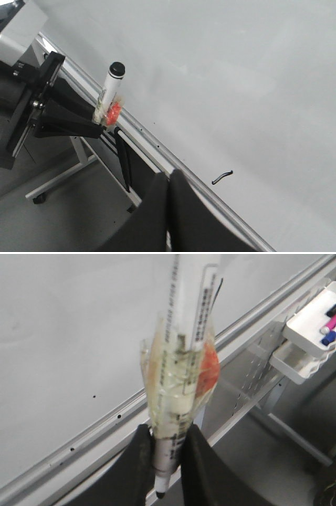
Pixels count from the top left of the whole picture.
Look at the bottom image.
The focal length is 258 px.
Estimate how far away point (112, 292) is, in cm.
15.9
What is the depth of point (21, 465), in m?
0.203
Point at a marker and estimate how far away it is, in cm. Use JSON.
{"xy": [180, 375], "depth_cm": 9.5}
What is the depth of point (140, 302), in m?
0.181
